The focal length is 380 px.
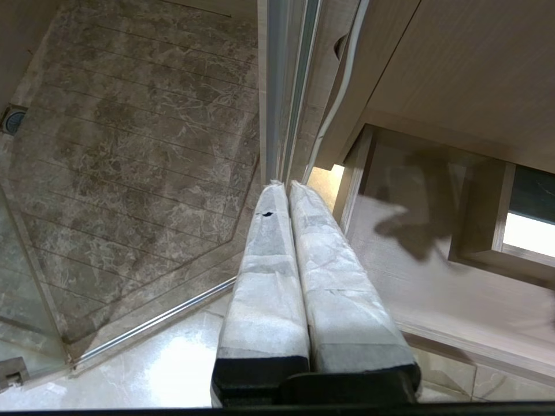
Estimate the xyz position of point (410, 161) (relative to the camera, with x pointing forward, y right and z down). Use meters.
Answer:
(0.833, 0.287, -0.101)

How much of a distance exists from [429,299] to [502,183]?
10.36 inches

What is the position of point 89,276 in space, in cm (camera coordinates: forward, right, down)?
(95.1, -49.8, 18.1)

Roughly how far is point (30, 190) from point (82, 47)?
47.4cm

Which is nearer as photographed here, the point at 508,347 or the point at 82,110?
the point at 508,347

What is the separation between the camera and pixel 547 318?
2.605 ft

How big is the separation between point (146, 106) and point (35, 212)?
43.1 cm

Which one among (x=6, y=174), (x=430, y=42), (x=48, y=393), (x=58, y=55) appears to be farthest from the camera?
(x=58, y=55)

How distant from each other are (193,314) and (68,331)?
320 millimetres

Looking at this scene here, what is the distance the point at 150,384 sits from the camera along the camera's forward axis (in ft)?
3.02

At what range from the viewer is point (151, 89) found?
110.2 centimetres

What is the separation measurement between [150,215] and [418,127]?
71.1cm

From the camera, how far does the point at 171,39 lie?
3.772ft

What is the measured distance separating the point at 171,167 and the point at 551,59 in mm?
868

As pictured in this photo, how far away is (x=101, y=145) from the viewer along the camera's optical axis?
41.07 inches

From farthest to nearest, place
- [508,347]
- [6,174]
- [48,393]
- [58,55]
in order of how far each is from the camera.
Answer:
[58,55], [6,174], [48,393], [508,347]

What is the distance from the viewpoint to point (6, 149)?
3.332 ft

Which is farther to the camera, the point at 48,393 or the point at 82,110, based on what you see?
the point at 82,110

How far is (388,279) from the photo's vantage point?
784 millimetres

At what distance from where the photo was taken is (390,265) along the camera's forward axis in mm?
790

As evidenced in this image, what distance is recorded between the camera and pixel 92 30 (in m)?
1.14

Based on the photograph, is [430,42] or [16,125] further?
[16,125]

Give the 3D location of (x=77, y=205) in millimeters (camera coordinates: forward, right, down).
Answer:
(993, -554, -6)
